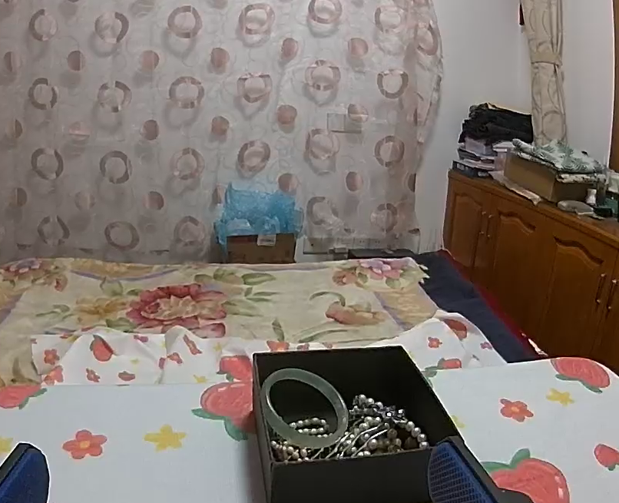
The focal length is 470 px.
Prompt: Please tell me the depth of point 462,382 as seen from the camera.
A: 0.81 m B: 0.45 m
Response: B

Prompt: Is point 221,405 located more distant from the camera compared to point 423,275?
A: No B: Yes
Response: A

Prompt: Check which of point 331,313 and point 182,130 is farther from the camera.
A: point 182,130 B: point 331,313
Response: A

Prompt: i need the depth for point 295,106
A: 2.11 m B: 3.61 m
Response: A

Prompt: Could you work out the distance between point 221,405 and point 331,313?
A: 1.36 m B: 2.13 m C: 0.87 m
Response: C

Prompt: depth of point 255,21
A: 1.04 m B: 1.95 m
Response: B

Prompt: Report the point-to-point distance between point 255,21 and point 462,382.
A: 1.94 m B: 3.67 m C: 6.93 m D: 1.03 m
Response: A

